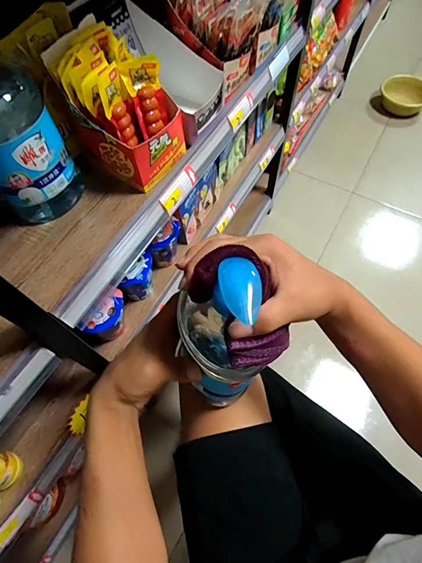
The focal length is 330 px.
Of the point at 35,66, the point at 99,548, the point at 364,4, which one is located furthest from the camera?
the point at 364,4

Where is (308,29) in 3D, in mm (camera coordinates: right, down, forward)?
(245, -632, 819)

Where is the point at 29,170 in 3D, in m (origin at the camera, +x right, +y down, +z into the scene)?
(-0.244, -0.150, 0.439)

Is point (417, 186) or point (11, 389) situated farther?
point (417, 186)

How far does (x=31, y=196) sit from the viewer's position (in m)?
0.471

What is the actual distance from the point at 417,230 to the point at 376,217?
0.566ft

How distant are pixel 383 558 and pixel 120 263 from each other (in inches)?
18.18

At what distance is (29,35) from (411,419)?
66.3cm

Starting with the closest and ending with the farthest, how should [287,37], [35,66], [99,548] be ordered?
[99,548]
[35,66]
[287,37]

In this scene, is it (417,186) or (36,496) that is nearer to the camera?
(36,496)

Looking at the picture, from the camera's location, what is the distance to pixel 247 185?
3.176ft

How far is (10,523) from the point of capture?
1.869 ft

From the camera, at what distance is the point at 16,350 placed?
425 millimetres

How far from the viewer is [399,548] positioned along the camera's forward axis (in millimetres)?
297

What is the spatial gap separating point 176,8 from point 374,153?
1.455m

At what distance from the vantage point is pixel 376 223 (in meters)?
1.524

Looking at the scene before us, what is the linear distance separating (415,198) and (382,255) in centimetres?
36.4

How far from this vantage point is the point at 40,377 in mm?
443

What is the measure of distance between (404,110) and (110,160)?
5.936 feet

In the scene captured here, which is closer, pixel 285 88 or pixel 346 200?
pixel 285 88

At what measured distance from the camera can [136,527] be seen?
0.308m

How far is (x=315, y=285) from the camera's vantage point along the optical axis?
29.2 cm

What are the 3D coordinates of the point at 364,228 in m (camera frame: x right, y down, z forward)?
(0.738, -0.253, 1.564)
